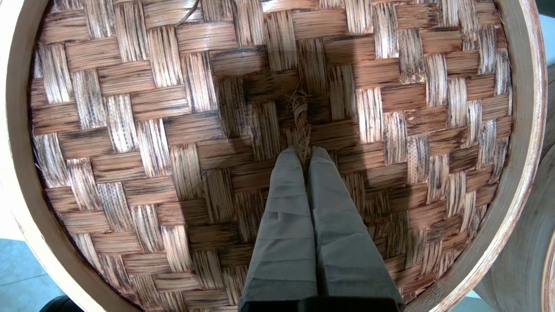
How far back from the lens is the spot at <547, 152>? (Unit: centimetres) Roughly 17.3cm.
